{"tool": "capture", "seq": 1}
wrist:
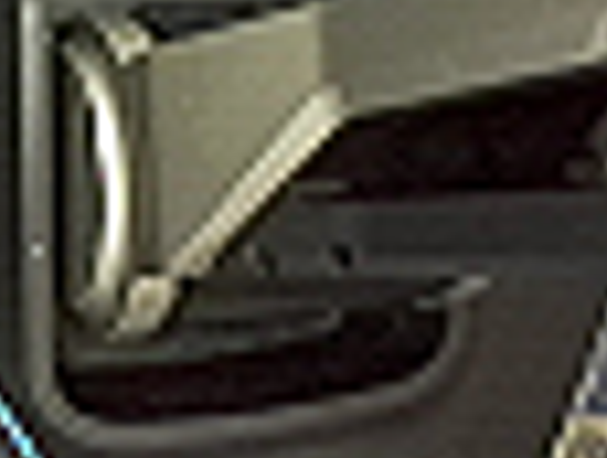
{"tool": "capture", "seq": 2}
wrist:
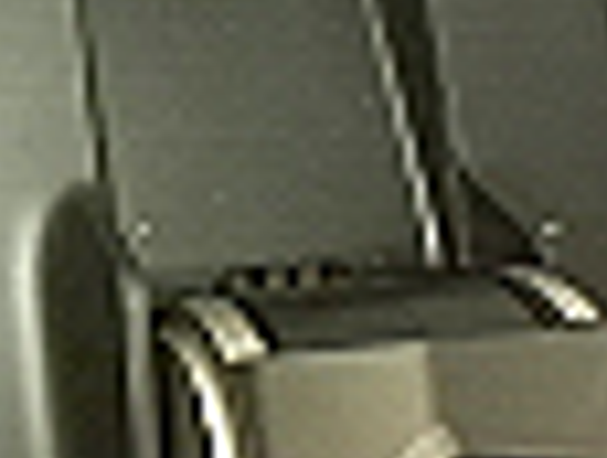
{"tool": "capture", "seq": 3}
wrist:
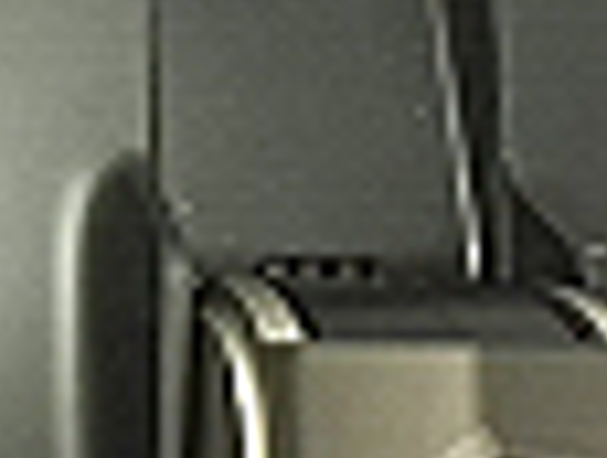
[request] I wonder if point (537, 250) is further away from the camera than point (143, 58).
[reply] Yes
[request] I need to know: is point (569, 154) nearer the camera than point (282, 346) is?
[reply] No
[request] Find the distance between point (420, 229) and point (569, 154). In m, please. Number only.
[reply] 0.088
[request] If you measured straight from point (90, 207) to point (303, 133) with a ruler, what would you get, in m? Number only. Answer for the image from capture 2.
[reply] 0.149
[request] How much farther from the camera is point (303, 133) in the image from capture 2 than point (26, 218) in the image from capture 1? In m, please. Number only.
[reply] 0.166
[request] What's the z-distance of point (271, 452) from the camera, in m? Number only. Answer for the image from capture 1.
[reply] 0.440
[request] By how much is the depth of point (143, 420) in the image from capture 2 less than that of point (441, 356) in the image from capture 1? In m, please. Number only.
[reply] 0.094
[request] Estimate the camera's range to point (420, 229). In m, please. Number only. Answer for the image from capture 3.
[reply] 0.520
